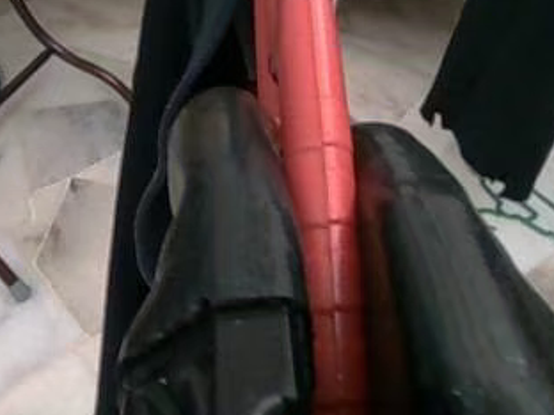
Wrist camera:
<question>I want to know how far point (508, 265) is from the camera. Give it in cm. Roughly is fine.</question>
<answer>Depth: 7 cm.</answer>
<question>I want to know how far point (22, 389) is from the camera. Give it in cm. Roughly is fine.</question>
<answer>Depth: 89 cm.</answer>
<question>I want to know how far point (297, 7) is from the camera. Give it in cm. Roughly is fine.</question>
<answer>Depth: 8 cm.</answer>
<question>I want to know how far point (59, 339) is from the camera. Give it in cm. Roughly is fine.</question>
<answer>Depth: 95 cm.</answer>
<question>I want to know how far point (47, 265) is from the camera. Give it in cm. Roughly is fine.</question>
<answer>Depth: 104 cm.</answer>
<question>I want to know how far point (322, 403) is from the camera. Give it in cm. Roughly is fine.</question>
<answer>Depth: 7 cm.</answer>
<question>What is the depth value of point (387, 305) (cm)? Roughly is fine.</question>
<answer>6 cm, roughly.</answer>
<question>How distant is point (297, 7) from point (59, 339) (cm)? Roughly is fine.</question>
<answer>That's roughly 94 cm.</answer>
